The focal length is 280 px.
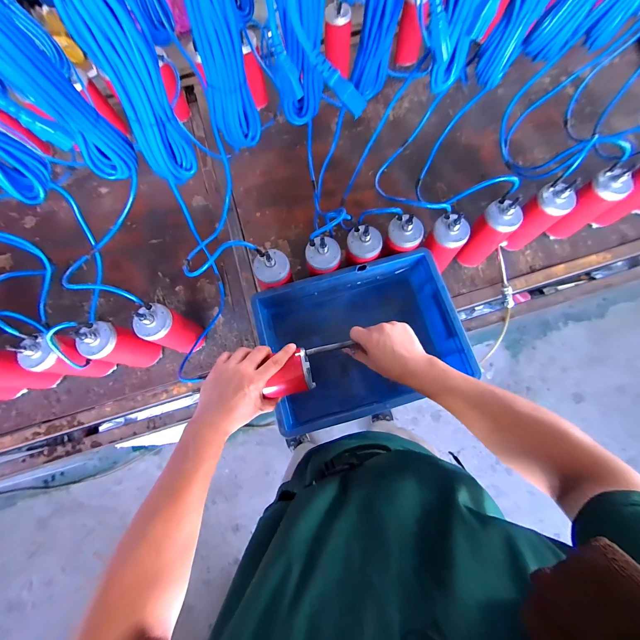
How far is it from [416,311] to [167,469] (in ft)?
1.93

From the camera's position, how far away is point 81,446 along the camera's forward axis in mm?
650

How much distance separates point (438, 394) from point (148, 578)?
41.9 cm

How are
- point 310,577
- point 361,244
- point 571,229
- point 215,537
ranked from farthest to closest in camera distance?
point 215,537, point 571,229, point 361,244, point 310,577

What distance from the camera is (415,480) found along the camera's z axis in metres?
0.34

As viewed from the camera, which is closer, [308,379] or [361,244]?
[308,379]

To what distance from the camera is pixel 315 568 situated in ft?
0.81

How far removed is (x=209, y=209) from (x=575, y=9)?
2.727ft

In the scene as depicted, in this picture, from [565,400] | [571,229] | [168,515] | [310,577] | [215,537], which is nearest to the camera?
[310,577]

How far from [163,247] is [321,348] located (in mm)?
591

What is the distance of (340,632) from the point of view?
0.19 metres

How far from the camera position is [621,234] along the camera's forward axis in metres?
0.75

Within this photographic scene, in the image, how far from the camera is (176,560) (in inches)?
12.72

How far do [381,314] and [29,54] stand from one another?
0.68 meters

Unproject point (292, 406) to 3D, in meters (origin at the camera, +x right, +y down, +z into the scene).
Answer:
(-0.063, 0.196, 0.622)

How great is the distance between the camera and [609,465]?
31.8 cm

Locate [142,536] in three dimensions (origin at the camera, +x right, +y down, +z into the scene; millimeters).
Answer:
(-206, 252, 320)

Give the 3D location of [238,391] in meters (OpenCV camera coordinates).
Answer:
(-0.124, 0.109, 0.422)

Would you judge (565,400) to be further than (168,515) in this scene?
Yes

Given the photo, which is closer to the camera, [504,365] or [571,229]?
[571,229]

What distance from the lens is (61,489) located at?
1.37m

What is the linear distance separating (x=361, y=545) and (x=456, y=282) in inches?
25.21

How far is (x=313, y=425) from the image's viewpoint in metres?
0.52
